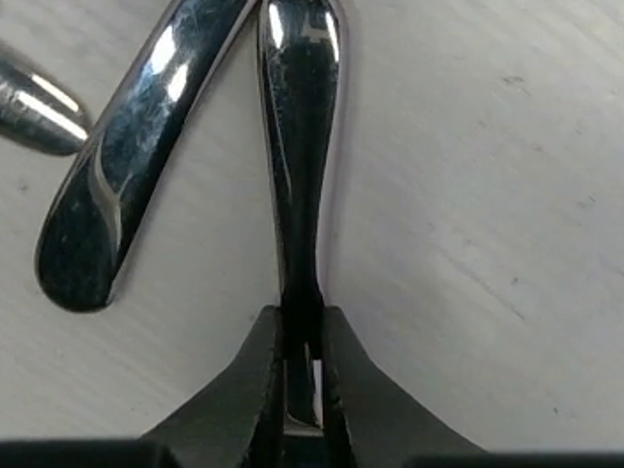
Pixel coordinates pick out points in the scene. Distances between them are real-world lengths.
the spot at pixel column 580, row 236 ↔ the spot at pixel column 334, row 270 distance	5 cm
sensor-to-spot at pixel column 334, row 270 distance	15 cm
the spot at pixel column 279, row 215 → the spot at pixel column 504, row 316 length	5 cm
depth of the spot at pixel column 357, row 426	8 cm
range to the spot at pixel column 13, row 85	14 cm
